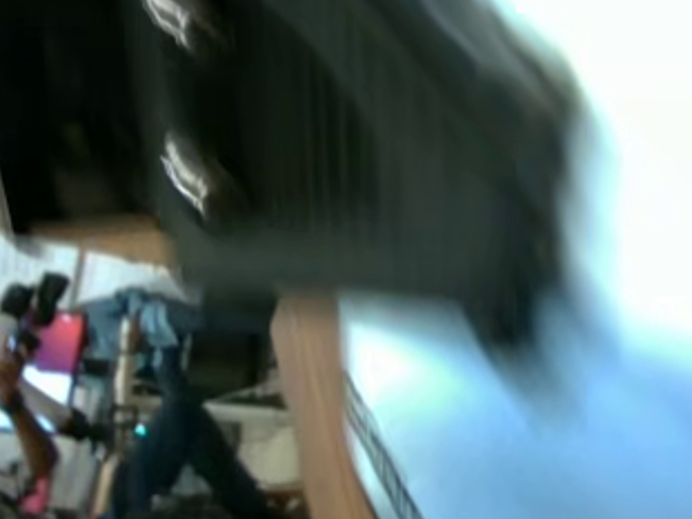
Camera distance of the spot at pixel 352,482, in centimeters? 54.1
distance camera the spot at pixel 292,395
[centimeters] 73.2
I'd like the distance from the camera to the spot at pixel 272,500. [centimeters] 227.1
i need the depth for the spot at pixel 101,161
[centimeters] 11.4
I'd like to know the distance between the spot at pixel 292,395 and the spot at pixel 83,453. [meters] 2.098
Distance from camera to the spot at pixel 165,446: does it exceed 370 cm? no
